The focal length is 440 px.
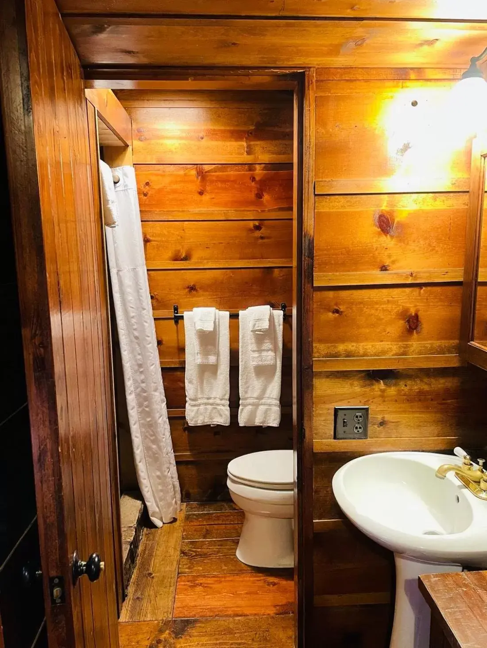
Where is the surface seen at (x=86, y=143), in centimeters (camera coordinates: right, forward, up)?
(-45, 126, 52)

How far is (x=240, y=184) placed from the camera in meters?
2.47

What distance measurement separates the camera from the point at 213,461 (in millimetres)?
2695

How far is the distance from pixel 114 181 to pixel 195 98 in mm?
663

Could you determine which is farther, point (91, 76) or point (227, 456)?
point (227, 456)

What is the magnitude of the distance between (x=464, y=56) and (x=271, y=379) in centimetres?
174

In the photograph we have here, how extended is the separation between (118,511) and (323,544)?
2.91ft

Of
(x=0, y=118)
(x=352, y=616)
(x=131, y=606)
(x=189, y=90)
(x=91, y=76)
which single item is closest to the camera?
(x=0, y=118)

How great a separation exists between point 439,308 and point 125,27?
1.23 metres

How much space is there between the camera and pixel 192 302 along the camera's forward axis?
8.36ft

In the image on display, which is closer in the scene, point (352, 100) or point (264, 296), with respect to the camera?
point (352, 100)

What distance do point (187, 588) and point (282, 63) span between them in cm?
219

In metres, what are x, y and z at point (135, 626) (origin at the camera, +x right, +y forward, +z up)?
(-0.46, 1.85, -1.28)

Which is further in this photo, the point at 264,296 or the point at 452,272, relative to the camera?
the point at 264,296

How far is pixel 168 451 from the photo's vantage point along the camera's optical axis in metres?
2.47

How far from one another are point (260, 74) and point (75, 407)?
1063 millimetres

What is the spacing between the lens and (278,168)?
97.0 inches

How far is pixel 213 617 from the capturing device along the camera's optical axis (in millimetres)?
1893

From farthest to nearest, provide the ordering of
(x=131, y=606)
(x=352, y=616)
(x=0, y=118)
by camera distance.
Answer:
1. (x=131, y=606)
2. (x=352, y=616)
3. (x=0, y=118)

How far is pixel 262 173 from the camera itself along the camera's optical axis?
246 cm

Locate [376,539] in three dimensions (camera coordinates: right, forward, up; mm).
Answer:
(359, 1177, -581)

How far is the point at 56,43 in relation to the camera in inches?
38.3

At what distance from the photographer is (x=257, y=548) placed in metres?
2.18
